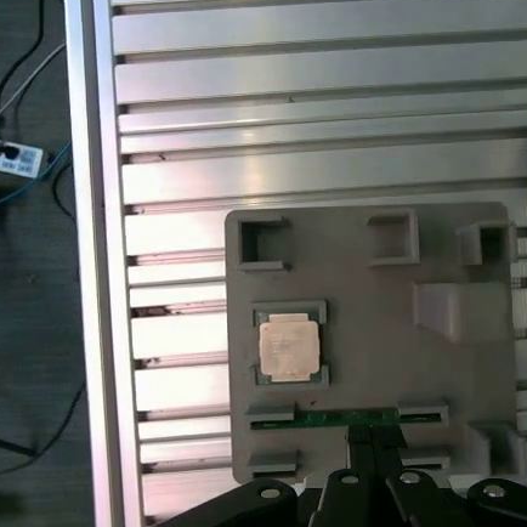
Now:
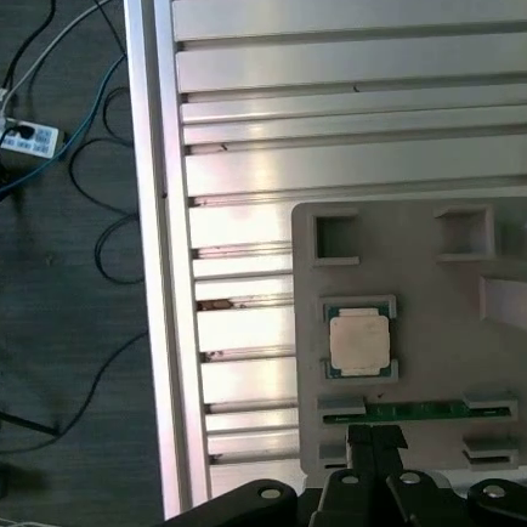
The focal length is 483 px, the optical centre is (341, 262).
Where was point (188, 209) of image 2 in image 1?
[124, 217]
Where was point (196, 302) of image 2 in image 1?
[130, 309]
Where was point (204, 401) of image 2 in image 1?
[138, 408]
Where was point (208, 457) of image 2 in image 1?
[141, 466]
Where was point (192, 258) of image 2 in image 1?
[128, 265]
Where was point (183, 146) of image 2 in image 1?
[121, 155]
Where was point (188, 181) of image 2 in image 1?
[125, 189]
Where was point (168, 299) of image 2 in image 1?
[102, 306]
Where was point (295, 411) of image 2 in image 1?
[228, 418]
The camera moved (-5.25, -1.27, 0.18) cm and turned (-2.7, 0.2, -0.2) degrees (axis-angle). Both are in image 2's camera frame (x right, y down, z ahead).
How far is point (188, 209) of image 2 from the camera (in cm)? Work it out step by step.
In image 1: (124, 217)
Lens distortion: small
Without the rotation = (124, 217) rotated by (2.7, -0.2, 0.2) degrees = (121, 193)
Disparity in x = 121 − 188 = -67 px
Pixels from centre = 121 − 341 = -220 px
Depth = (focal length × move right − pixels from centre × move ahead) / disparity = (483 × (-5.25) − (-220) × 0.18) / (-67) = (-2535.75 − (-39.6)) / (-67) = -2496.15 / (-67) = 37.3 cm
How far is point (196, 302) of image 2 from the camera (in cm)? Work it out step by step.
In image 1: (130, 309)
Lens distortion: small
Without the rotation = (130, 309) rotated by (2.7, -0.2, 0.2) degrees = (129, 285)
Disparity in x = 129 − 196 = -67 px
Pixels from centre = 129 − 341 = -212 px
Depth = (focal length × move right − pixels from centre × move ahead) / disparity = (483 × (-5.25) − (-212) × 0.18) / (-67) = (-2535.75 − (-38.16)) / (-67) = -2497.59 / (-67) = 37.3 cm
